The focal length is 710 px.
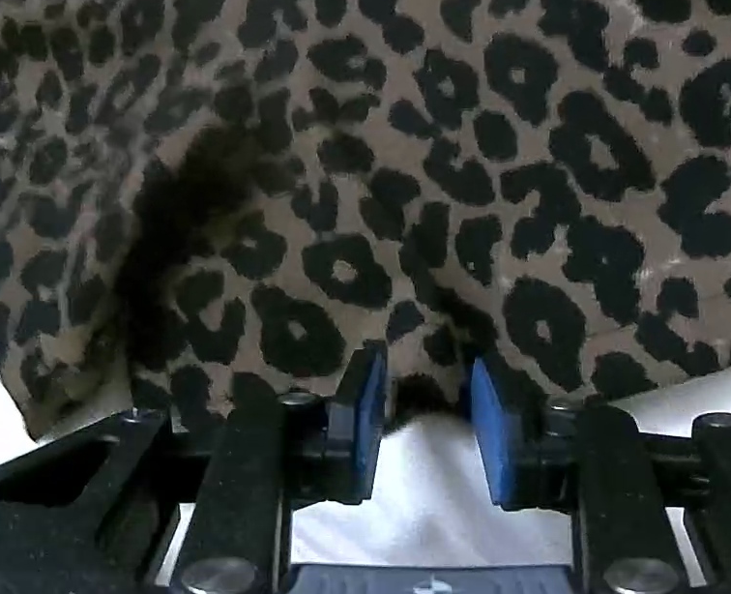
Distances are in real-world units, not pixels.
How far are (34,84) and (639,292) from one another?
0.244 metres

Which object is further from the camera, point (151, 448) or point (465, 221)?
point (465, 221)

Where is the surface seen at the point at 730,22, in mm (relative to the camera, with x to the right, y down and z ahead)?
(108, -79, 181)

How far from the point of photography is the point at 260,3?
9.15 inches

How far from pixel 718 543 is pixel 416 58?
179 mm

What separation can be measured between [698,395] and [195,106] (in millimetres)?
171

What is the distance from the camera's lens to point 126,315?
0.208 meters

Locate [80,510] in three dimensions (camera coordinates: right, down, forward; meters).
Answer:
(-0.030, 0.023, 0.069)

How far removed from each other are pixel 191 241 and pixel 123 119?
6.6 cm

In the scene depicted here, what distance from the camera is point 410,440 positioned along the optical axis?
0.611 ft

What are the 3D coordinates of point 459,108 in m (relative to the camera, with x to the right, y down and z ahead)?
(0.027, -0.054, 0.202)

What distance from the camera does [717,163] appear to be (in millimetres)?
174

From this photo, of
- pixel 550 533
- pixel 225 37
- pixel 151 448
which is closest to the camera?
pixel 151 448

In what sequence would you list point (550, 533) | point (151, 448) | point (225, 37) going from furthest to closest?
1. point (225, 37)
2. point (550, 533)
3. point (151, 448)

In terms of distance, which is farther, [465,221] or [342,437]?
[465,221]

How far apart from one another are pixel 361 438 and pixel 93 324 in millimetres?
125

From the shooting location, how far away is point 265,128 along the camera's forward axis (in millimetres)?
216

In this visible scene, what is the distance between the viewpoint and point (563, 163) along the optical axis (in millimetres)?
189

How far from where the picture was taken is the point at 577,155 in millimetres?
188

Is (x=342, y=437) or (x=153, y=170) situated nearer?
(x=342, y=437)

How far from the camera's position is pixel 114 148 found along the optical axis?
0.759 feet

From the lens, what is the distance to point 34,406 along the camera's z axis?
196mm

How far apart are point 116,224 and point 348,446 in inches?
5.42
